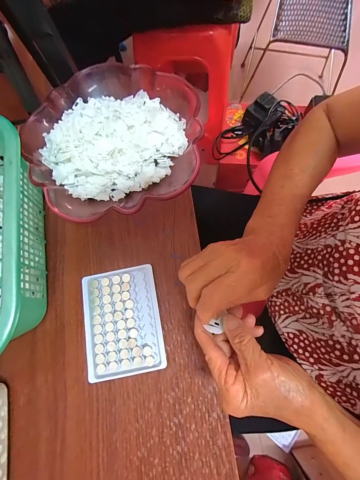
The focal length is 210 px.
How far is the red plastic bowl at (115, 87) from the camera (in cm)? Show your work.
Endpoints: (19, 135), (202, 135)
True size ~ 27.0 cm
Apparent size = 202 - 19 = 183 px
Depth = focal length * true size / apparent size = 210 * 27.0 / 183 = 31.0 cm
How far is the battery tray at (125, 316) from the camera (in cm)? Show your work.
Endpoints: (110, 271), (128, 376)
True size ~ 14.0 cm
Apparent size = sqrt((128 - 110)**2 + (376 - 271)**2) = 107 px
Depth = focal length * true size / apparent size = 210 * 14.0 / 107 = 27.5 cm
